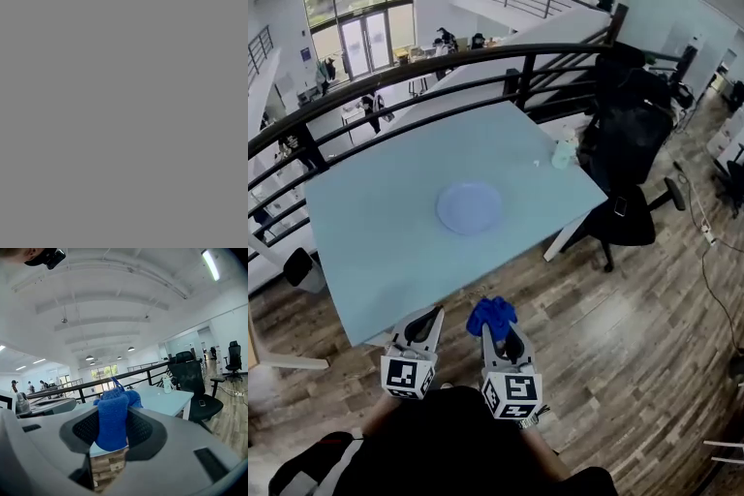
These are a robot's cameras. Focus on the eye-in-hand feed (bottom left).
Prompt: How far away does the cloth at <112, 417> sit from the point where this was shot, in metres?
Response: Roughly 0.085 m from the viewpoint.

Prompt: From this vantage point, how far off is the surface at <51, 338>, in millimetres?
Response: Close to 2277 mm.

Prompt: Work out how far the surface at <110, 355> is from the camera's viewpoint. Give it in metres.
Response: Maybe 7.273 m.

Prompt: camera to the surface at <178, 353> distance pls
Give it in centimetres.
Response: It's about 112.9 cm away.

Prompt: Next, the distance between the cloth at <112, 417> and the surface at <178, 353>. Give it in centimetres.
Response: Somewhere around 147.0 cm.

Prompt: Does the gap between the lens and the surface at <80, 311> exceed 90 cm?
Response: Yes.

